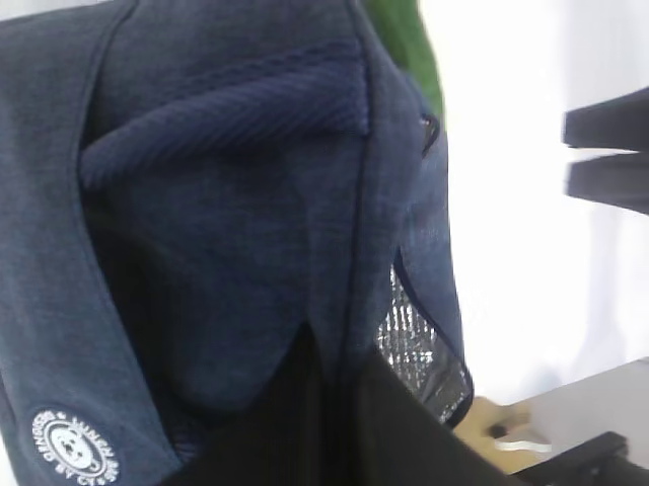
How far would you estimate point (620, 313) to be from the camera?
1.972 feet

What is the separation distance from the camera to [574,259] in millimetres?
552

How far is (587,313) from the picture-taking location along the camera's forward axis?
572 millimetres

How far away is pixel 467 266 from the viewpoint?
0.482 metres

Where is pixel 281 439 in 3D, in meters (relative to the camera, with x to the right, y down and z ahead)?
(-0.006, 0.030, 0.071)

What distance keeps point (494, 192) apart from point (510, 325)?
0.141 metres

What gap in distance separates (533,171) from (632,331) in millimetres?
268

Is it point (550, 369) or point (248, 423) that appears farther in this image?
point (550, 369)

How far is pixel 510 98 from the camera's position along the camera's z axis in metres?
0.488

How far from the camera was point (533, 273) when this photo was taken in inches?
20.67

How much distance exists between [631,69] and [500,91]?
0.200m

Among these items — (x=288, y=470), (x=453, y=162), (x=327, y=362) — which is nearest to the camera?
(x=288, y=470)

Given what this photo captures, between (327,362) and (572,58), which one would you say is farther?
(572,58)

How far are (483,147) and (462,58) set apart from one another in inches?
3.32

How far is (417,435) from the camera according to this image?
7.2 cm

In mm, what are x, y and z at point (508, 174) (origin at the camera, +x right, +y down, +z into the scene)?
(182, -51, 494)

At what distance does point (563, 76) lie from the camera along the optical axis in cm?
51.8

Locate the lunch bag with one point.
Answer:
(204,254)
